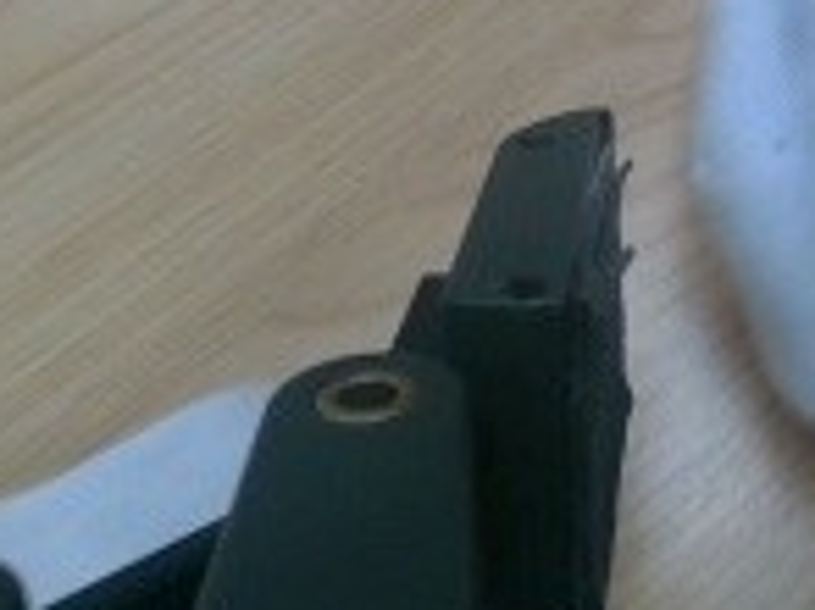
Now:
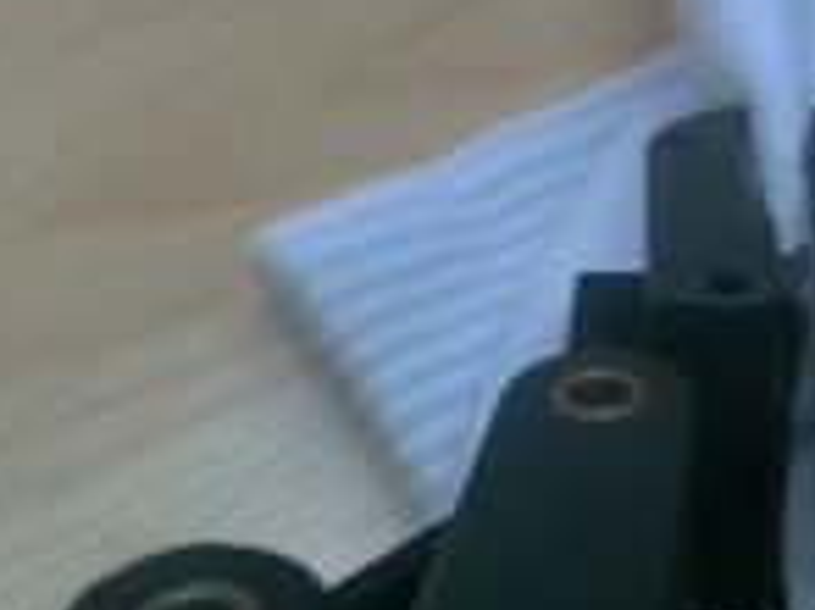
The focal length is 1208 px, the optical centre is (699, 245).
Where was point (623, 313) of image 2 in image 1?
on the gripper
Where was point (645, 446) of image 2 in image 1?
on the gripper
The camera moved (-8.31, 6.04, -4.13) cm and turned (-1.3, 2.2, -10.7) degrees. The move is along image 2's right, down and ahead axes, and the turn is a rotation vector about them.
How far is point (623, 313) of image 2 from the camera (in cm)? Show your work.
In image 1: it moves with the camera, so can't triangulate
Depth ≈ 9.1 cm
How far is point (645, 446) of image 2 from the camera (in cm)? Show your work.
In image 1: it moves with the camera, so can't triangulate
Depth ≈ 7.3 cm
